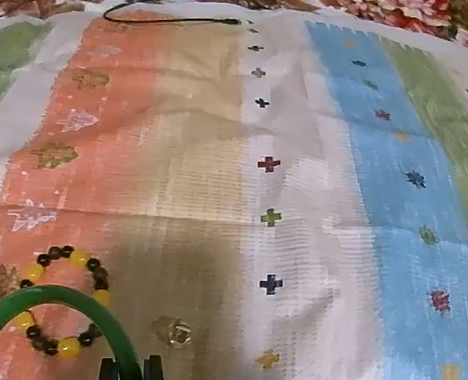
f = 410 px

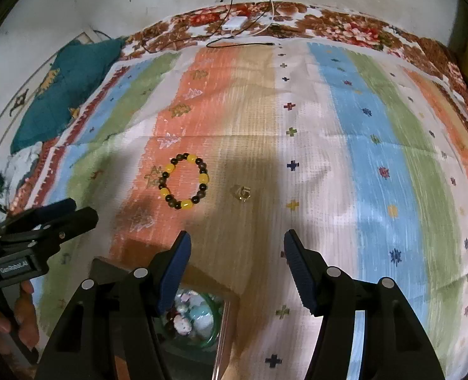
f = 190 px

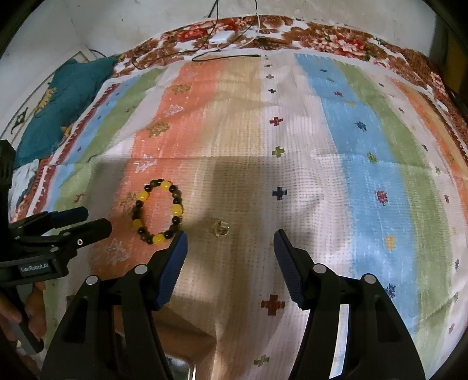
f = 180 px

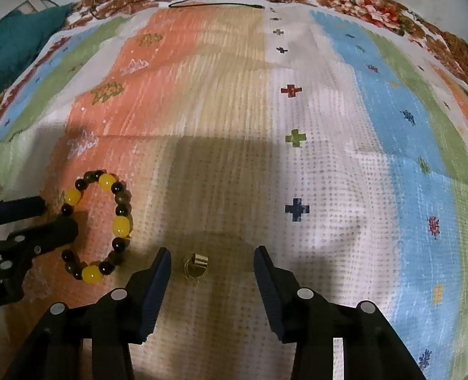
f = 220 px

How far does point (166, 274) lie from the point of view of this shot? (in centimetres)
Roughly 9.8 cm
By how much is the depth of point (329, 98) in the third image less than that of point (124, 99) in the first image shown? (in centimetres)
15.9 cm
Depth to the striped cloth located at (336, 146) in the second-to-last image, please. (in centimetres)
Roughly 20.9 cm
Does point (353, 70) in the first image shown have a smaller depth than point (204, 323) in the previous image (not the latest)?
No
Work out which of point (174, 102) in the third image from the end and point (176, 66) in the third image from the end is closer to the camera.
Point (174, 102) in the third image from the end
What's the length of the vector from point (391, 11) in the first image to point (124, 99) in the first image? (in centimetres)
Roughly 54.4 cm
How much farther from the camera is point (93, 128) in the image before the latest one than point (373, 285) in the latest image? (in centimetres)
24.0 cm
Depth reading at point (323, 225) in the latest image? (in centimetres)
Roughly 13.0 cm
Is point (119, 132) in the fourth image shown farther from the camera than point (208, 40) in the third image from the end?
No
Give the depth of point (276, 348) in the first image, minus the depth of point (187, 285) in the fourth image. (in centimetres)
12.7 cm
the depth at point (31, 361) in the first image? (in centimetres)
Roughly 22.0 cm
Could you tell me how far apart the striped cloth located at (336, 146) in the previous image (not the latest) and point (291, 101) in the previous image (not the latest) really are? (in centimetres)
Roughly 11.5 cm
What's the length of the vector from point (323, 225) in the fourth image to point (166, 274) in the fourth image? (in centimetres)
Roughly 9.8 cm
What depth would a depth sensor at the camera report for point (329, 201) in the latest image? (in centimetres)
Roughly 13.6 cm
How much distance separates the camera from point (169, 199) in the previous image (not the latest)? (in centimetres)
Roughly 21.0 cm
